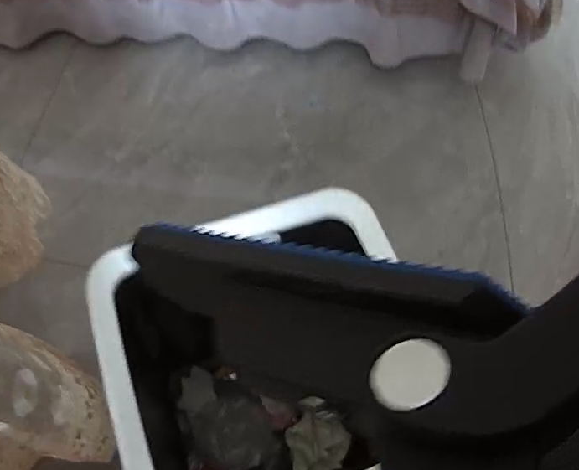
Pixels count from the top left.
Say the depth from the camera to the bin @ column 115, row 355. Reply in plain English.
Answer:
30 centimeters from the camera.
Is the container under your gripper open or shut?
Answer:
Open at the top
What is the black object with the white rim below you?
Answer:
It is a bin with some crumpled rubbish inside.
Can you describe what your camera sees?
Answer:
My black gripper is above a white-rimmed bin on a grey tiled floor, with a scalloped fabric edge at the top and fuzzy tan items at the left.
